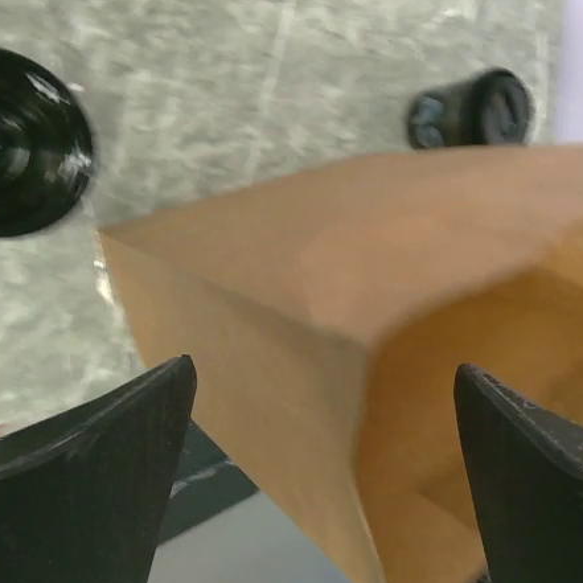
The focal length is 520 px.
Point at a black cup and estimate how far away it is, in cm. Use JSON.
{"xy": [8, 155], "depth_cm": 32.1}
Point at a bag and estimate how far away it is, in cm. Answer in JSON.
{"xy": [328, 294], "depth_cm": 18.1}
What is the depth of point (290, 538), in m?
0.572
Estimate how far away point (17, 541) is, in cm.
7.0
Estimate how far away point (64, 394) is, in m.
0.388
